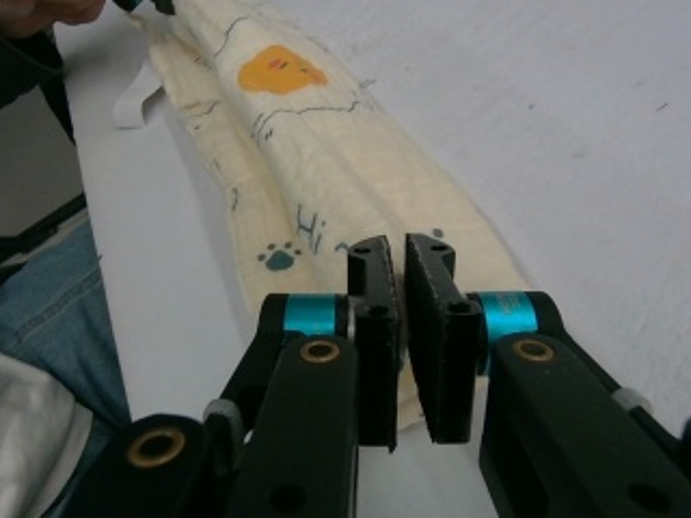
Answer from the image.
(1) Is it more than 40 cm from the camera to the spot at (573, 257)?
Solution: No
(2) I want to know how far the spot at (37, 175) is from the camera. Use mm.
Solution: 1695
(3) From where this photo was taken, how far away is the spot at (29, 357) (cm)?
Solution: 34.7
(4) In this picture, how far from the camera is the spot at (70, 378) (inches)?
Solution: 13.5
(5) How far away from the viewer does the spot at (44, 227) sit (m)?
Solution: 1.429
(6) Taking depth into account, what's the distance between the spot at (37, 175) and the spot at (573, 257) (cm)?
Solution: 197.7
